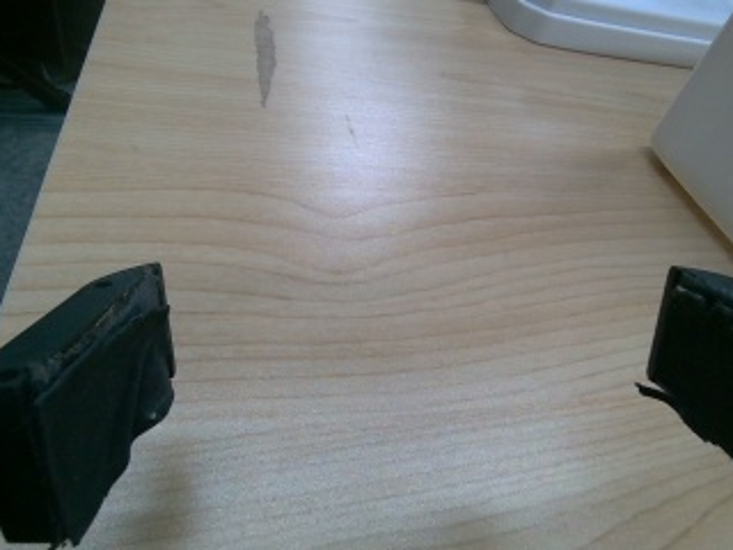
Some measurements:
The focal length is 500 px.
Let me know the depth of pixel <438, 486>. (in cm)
11.4cm.
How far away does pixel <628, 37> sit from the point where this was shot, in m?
0.306m.
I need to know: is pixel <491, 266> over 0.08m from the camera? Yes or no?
Yes.
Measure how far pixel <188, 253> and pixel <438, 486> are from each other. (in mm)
92mm.
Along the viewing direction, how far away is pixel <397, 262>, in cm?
15.9cm.
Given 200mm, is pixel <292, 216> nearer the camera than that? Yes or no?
Yes.
